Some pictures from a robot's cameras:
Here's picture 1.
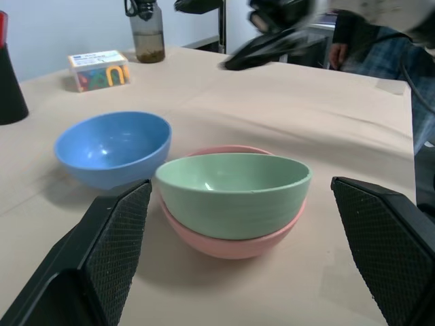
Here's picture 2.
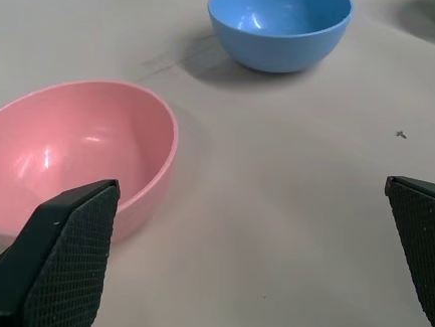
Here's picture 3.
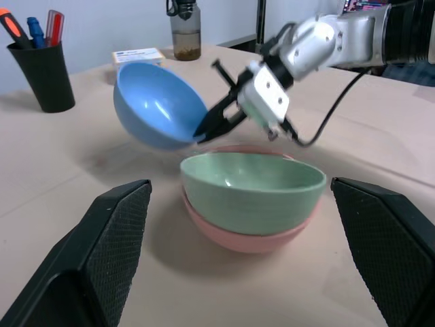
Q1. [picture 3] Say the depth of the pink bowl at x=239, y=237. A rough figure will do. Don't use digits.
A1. twenty-one centimetres

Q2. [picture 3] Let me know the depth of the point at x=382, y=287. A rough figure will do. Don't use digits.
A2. seven centimetres

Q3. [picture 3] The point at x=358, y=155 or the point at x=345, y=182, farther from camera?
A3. the point at x=358, y=155

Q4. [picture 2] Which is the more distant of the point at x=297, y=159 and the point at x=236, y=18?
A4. the point at x=236, y=18

